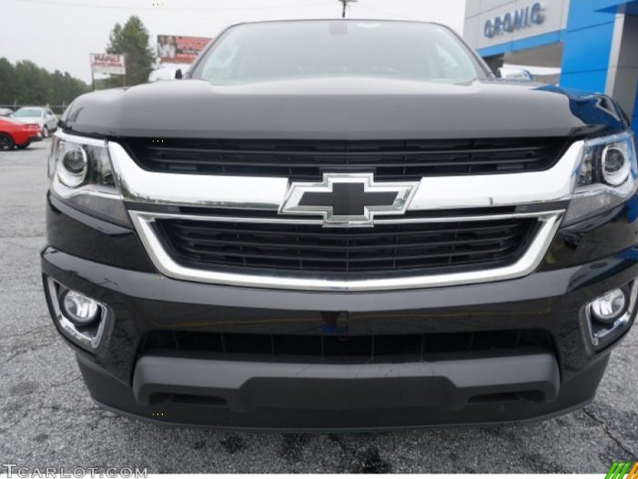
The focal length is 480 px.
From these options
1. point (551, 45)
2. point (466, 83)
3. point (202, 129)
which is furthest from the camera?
point (551, 45)

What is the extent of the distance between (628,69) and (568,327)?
35.8ft

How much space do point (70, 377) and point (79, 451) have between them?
0.62 meters

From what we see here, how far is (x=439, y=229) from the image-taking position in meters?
1.43

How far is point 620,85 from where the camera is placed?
9.94 m

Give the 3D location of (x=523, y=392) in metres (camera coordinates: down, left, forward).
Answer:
(0.46, -0.63, 1.46)

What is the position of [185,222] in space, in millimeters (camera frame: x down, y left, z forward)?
(-50, 396, 1445)

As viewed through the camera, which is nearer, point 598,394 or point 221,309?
point 221,309

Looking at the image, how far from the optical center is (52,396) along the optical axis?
227 centimetres

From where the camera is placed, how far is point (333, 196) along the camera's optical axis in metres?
1.37

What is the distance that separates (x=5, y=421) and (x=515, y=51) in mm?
19323

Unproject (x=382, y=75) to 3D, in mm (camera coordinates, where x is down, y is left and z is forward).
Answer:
(-772, -300, 2244)

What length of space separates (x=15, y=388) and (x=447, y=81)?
7.91ft

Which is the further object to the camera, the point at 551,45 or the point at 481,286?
the point at 551,45

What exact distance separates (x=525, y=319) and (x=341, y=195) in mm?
660

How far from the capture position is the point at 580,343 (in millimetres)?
1490

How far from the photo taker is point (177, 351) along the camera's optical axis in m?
1.48

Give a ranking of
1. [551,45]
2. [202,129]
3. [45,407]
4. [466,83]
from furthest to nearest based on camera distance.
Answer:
[551,45], [45,407], [466,83], [202,129]

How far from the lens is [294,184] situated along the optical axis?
4.52 feet

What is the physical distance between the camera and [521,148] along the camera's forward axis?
1.41m

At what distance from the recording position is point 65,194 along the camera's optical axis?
5.10 ft

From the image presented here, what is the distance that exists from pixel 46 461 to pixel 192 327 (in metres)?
0.97

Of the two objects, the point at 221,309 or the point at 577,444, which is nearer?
the point at 221,309
